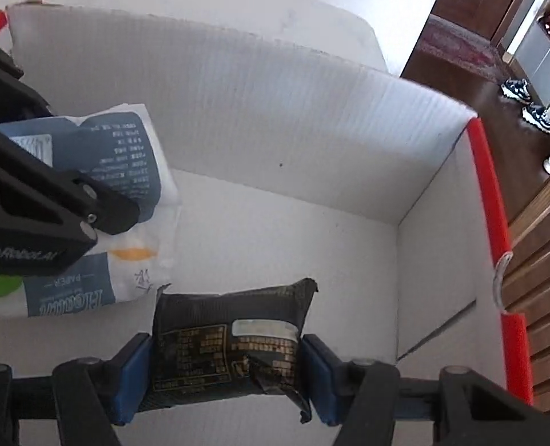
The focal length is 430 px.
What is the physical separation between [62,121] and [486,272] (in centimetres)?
18.5

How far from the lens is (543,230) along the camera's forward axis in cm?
154.8

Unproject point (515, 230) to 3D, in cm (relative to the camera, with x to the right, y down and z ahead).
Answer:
(42.5, 0.8, 66.7)

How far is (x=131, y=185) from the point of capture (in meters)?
0.170

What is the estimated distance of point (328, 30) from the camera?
451 millimetres

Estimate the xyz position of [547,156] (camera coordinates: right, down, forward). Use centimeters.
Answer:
(144.2, -36.4, 189.5)

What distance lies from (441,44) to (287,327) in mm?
2599

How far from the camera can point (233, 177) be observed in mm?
277

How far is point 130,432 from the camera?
17.5 cm

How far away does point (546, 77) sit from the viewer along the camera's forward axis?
2036mm

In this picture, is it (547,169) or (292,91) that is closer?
(292,91)

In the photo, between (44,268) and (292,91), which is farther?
(292,91)

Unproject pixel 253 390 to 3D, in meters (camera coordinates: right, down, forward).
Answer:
(-0.006, 0.051, 0.122)

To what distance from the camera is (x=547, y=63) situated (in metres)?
2.031

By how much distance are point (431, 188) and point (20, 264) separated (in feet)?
0.743

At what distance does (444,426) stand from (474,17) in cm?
308.8

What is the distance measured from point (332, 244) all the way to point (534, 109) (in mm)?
2348

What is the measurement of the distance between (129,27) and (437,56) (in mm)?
2375

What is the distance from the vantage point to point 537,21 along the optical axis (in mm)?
2101

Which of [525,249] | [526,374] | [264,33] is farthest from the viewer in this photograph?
[525,249]

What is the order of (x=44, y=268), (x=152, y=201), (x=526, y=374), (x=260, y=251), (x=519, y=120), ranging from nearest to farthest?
(x=44, y=268) → (x=526, y=374) → (x=152, y=201) → (x=260, y=251) → (x=519, y=120)

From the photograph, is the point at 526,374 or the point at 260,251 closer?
the point at 526,374

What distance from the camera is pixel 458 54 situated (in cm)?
225.0
